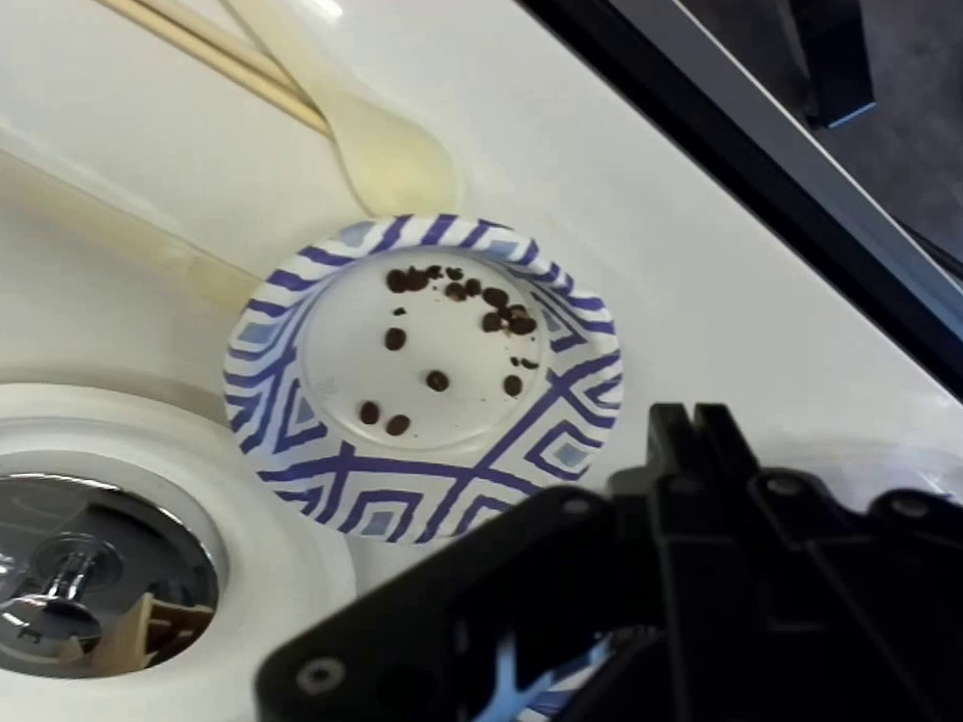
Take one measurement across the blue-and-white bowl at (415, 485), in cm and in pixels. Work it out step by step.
True span ≈ 14.2 cm
Edge pixels: (246, 455), (590, 292)
Span in pixels = √((590 - 246)² + (455 - 292)²) = 381 px
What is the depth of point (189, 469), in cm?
32.9
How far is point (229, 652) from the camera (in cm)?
38.7
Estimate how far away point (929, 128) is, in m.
1.175
